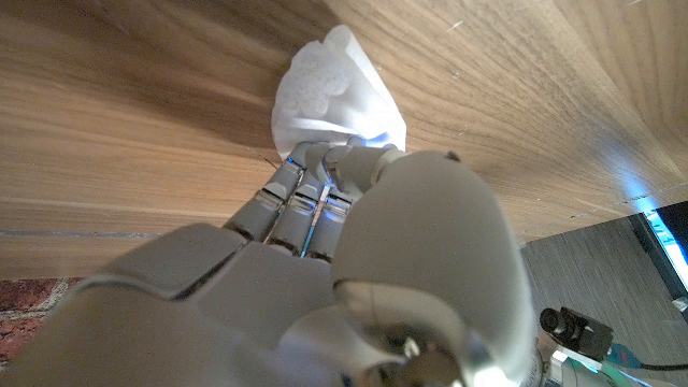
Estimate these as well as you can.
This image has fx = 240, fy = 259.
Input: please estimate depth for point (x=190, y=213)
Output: Roughly 8.7 in from the viewpoint.
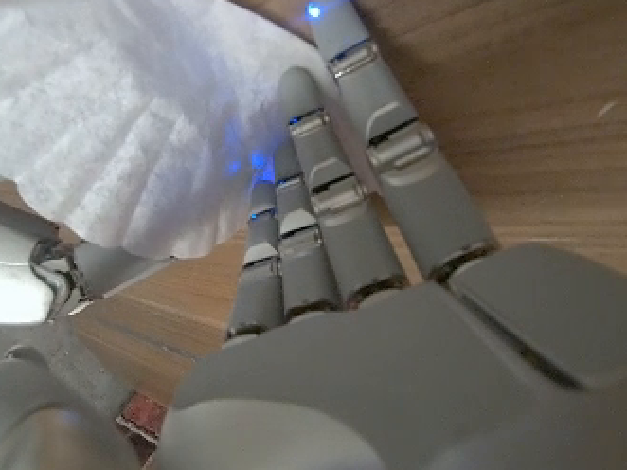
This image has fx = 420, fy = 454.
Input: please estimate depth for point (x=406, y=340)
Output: Roughly 2.7 in from the viewpoint.
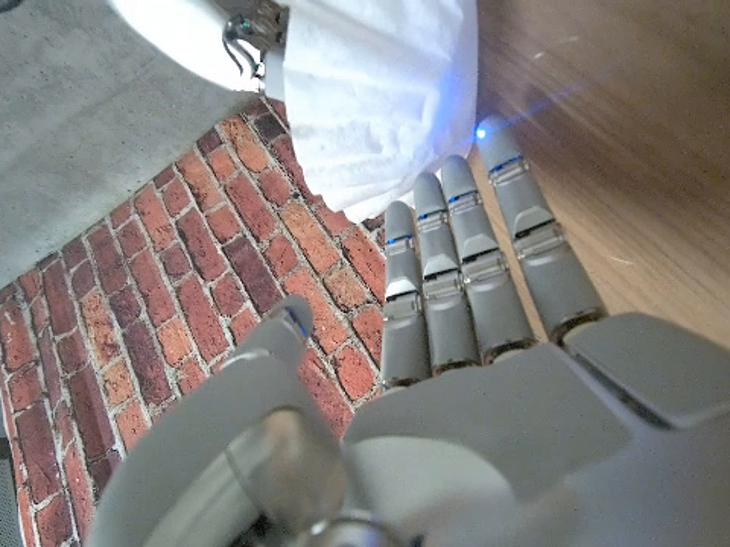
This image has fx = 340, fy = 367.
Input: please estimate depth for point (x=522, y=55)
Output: Roughly 5.8 in from the viewpoint.
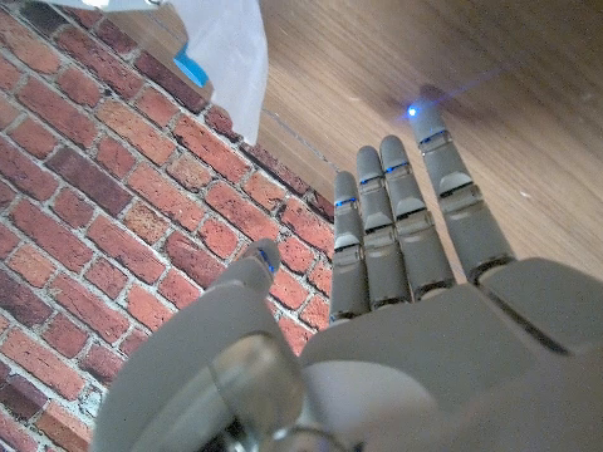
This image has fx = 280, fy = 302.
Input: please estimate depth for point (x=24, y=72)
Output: Roughly 28.1 in from the viewpoint.
